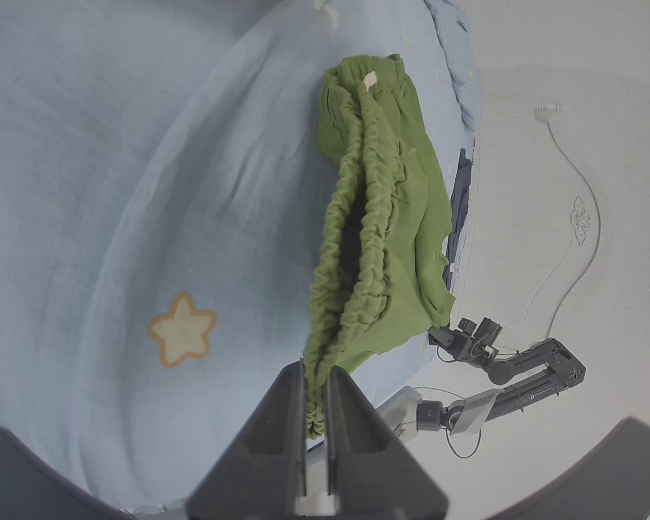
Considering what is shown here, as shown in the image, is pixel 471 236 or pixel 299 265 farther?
pixel 471 236

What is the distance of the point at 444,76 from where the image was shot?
0.46 metres

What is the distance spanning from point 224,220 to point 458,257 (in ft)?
3.36

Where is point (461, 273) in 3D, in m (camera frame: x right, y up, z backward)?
(0.621, -0.064, -0.955)

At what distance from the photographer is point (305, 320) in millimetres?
170

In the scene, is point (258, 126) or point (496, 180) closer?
point (258, 126)

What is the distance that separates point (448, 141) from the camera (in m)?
0.50

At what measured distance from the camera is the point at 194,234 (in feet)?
0.31

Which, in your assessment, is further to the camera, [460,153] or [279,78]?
[460,153]

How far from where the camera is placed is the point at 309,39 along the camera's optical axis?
0.384 feet

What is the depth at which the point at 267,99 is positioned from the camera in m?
0.11

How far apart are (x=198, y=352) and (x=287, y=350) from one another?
0.07m

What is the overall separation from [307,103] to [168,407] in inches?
7.78

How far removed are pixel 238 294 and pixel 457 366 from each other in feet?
3.42

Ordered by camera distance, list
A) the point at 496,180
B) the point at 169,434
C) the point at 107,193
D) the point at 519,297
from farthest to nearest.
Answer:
the point at 496,180
the point at 519,297
the point at 169,434
the point at 107,193

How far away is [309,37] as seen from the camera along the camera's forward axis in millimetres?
117

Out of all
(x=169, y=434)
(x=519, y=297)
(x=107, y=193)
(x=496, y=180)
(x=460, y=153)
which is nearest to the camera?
(x=107, y=193)

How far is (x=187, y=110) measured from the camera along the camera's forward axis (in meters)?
0.08

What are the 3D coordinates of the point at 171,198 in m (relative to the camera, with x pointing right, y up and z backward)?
(-0.065, 0.026, -0.083)

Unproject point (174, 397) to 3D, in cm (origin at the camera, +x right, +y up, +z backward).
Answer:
(-7.6, -7.2, -9.3)

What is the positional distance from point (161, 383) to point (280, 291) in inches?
3.40

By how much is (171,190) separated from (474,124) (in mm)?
1048

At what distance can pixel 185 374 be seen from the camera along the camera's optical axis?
98mm
